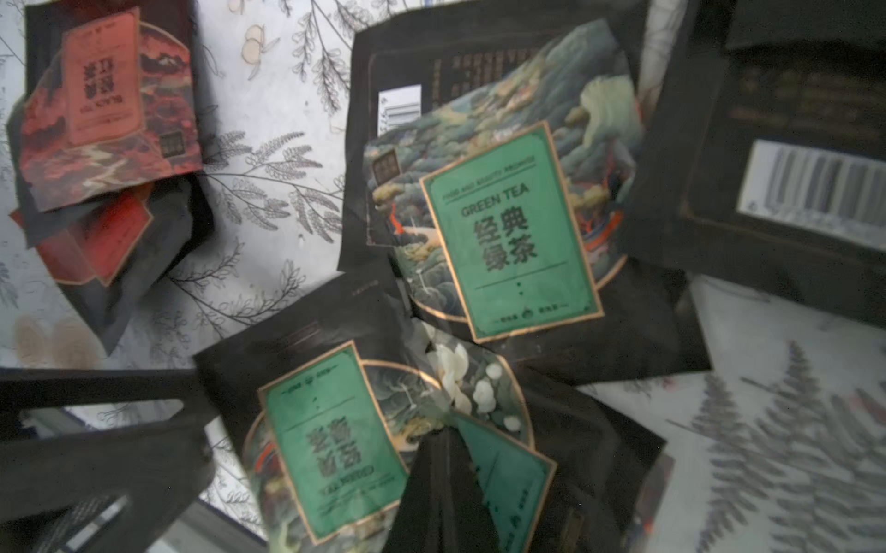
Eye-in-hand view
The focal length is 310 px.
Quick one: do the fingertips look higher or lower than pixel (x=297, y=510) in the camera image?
Higher
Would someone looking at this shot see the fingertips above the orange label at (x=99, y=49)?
No
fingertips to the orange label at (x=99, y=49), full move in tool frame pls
13.9 cm to the left, 10.9 cm up, 8.8 cm forward
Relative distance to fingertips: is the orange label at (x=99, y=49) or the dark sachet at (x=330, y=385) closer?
The dark sachet
